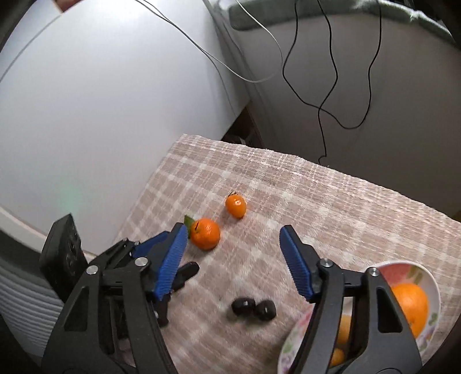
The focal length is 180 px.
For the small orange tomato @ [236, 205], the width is 3.0 cm.
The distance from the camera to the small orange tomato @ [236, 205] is 21.2 cm.
